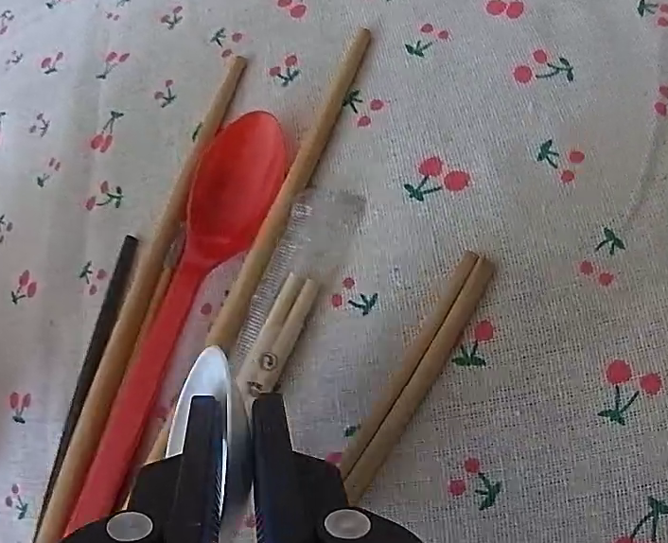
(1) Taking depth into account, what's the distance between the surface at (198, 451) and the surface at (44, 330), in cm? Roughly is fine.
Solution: That's roughly 12 cm.
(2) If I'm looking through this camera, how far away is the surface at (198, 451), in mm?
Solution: About 98 mm from the camera.
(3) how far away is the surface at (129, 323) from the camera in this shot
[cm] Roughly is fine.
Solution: 17 cm, roughly.
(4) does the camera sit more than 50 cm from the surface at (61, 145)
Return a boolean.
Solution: False
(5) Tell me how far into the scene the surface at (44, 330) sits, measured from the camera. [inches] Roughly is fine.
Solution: Its depth is about 7 in.
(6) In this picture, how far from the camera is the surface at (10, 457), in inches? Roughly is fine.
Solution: The camera is 7 in from the surface at (10, 457).
